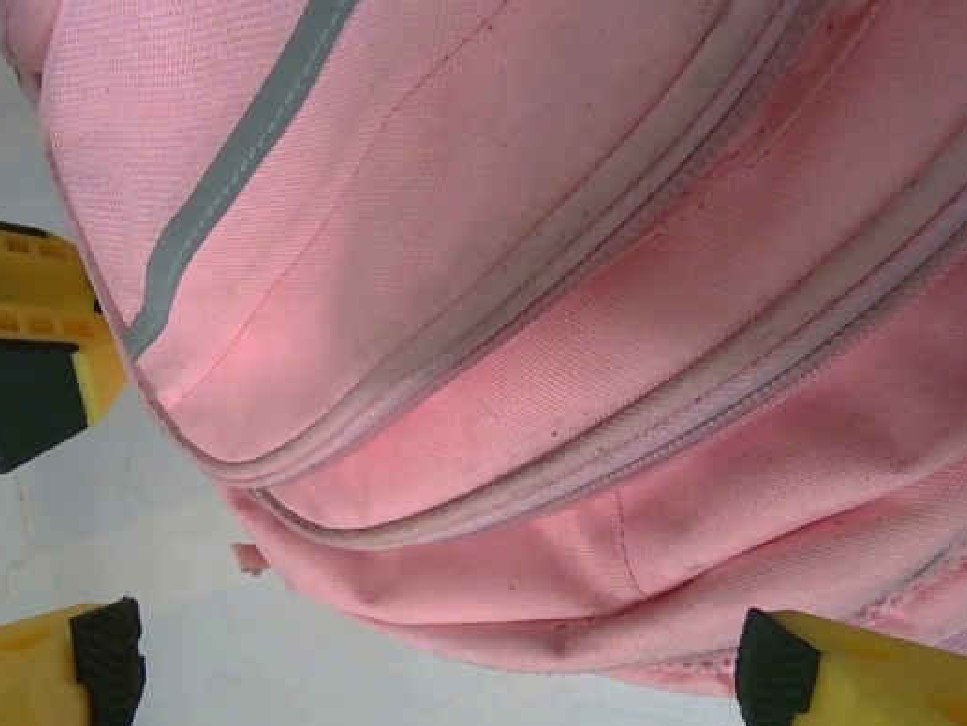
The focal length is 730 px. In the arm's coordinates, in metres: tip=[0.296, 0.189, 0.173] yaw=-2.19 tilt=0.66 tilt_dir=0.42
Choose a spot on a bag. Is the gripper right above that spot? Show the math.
Bag: pixel (536, 437)
Going straight down, the gripper lands at: (640, 493)
Offset right in the image ≈ -0.012 m
Offset up in the image ≈ 0.016 m
Image right, in the arm's axes = (cos(yaw), sin(yaw)) = (cos(-2.19), sin(-2.19)) = (-0.580, -0.814)
Image up, in the arm's axes = (-sin(yaw), cos(yaw)) = (0.814, -0.580)
Move = offset right * image right + offset up * image up = -0.012 * (-0.580, -0.814) + 0.016 * (0.814, -0.580) = (0.020, 0.000) m
New position = tip + move = (0.296, 0.189) + (0.020, 0.000) = (0.316, 0.189) m
Length of the move = sqrt(0.020^2 + 0.000^2) = 0.02000 m
Lined up (within 0.02 m)? 0.02000 >= 0.02, so no
